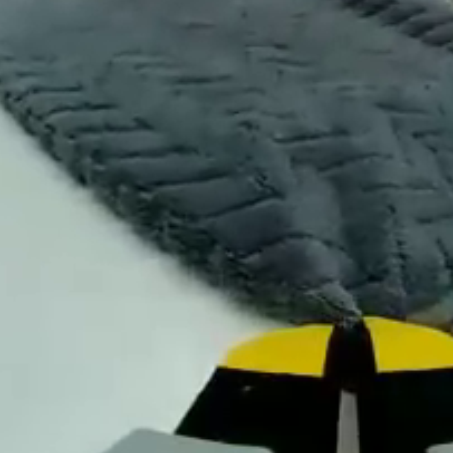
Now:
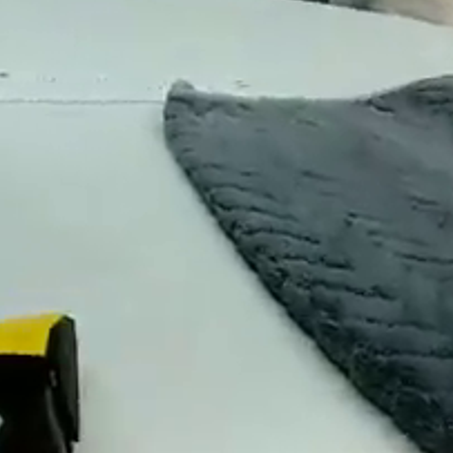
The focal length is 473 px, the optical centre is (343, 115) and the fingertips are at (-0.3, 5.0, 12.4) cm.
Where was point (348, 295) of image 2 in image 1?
[112, 135]
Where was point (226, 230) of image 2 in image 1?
[4, 104]
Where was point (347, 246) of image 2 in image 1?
[111, 86]
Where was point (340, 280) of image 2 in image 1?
[103, 121]
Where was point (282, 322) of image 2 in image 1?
[62, 183]
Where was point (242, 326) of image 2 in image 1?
[23, 199]
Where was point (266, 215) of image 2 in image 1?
[33, 77]
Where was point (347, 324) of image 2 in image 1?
[111, 165]
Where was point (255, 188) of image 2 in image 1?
[24, 55]
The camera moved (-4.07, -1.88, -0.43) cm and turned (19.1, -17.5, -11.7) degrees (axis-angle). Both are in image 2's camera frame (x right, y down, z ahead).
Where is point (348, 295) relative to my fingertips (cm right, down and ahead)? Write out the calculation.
Same point in image 1: (112, 135)
Lens distortion: too large to triangulate
Estimated depth ≈ 17.0 cm
Right of the camera ≈ 0.2 cm
Down from the camera ≈ 6.8 cm
From the fingertips = (right, down, depth) − fingertips = (0.2, 6.8, 17.0) − (-0.3, 5.0, 12.4) = (0.5, 1.8, 4.6) cm
If I closed now, would that point be between the fingertips? no
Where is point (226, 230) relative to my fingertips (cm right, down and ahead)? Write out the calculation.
Same point in image 1: (4, 104)
Lens distortion: too large to triangulate
Estimated depth ≈ 20.2 cm
Right of the camera ≈ -5.2 cm
Down from the camera ≈ 5.1 cm
From the fingertips = (right, down, depth) − fingertips = (-5.2, 5.1, 20.2) − (-0.3, 5.0, 12.4) = (-4.9, 0.1, 7.8) cm
If I closed now, would that point be between the fingertips? no
